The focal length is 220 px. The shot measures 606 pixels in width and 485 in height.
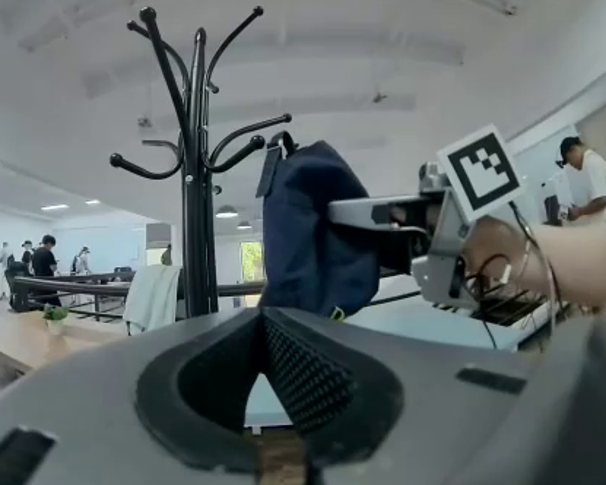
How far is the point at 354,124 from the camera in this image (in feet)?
13.144

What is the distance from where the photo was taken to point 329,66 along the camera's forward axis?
2495mm

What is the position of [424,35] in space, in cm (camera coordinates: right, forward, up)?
(179.9, 205.2, 258.2)

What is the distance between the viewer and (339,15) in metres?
1.691

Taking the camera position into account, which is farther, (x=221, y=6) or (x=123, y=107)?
(x=123, y=107)

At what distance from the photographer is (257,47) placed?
1.958m

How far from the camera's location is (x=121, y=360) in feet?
0.178

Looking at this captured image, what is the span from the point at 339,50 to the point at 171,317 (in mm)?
3353

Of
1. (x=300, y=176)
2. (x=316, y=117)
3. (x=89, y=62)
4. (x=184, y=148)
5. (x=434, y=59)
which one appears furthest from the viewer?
(x=316, y=117)

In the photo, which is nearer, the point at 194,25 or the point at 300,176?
the point at 300,176

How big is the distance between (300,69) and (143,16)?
10.282 ft

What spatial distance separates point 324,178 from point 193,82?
13.17 inches

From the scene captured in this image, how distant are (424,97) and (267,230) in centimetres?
468.6

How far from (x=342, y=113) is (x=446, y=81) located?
197.8 cm

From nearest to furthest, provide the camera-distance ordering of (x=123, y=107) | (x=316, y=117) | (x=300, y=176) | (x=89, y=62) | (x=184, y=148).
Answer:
(x=300, y=176) < (x=184, y=148) < (x=89, y=62) < (x=123, y=107) < (x=316, y=117)

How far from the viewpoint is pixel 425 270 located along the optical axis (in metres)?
0.220

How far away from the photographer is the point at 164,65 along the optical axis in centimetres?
19.2

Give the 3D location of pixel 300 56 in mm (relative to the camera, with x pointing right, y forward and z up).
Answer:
(69, 2230, 2368)

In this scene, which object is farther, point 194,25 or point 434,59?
point 434,59

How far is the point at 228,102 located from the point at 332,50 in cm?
176.8

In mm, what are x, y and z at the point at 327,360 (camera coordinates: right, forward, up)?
(9, 74, -40)

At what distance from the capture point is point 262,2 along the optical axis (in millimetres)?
1371

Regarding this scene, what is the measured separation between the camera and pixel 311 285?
0.786ft
